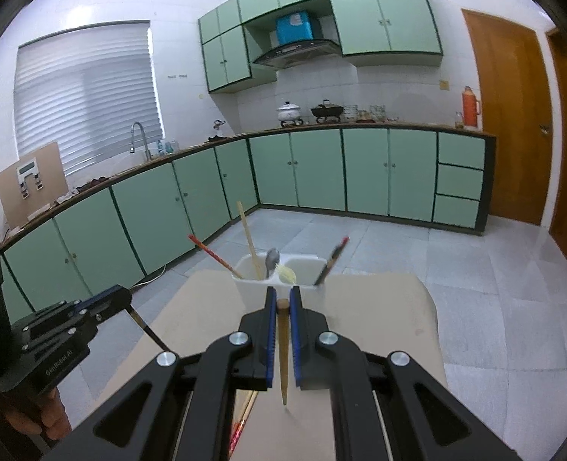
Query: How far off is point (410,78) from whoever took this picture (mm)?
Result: 1492
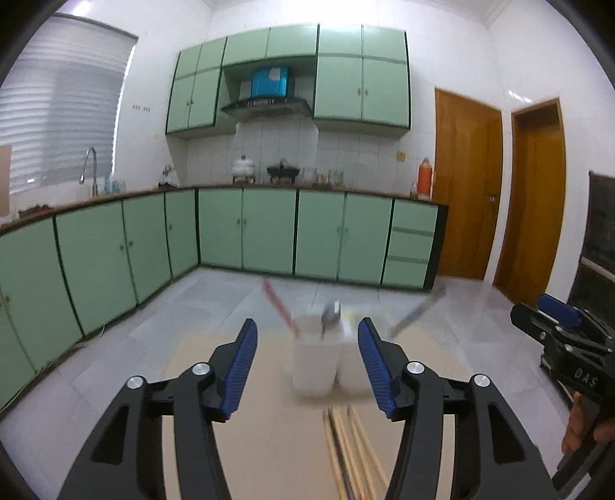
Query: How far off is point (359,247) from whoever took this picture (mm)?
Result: 1806
